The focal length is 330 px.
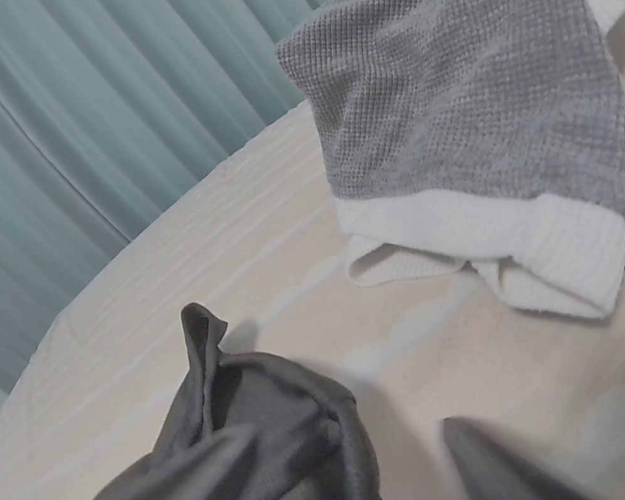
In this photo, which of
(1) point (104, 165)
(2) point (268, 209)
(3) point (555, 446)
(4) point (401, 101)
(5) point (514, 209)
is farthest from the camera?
(1) point (104, 165)

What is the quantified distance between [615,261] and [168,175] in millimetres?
1447

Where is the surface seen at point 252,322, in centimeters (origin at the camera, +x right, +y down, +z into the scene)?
(-3.7, 4.4, 19.7)

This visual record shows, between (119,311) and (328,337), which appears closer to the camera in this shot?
(328,337)

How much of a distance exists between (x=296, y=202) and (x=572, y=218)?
245mm

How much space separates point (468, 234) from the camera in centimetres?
10.2

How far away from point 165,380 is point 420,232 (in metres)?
0.198

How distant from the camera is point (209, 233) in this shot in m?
0.421

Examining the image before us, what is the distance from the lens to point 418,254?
144mm

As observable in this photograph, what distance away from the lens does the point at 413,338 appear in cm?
11.9

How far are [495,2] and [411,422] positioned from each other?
0.507ft

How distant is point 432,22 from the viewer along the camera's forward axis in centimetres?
12.2

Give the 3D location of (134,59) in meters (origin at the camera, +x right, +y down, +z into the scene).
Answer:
(-0.686, -0.723, 1.070)

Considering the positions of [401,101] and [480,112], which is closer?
[480,112]

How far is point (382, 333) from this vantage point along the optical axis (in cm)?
13.1

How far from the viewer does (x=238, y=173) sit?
0.625 m

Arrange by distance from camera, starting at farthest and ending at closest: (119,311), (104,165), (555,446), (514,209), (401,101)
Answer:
(104,165), (119,311), (401,101), (514,209), (555,446)

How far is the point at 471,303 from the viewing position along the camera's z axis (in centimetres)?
11.4

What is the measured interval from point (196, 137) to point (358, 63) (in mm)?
1254

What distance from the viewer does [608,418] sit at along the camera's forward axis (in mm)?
58

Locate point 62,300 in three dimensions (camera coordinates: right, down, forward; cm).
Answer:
(-130.9, 25.0, 147.2)

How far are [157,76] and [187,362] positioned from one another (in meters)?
1.277
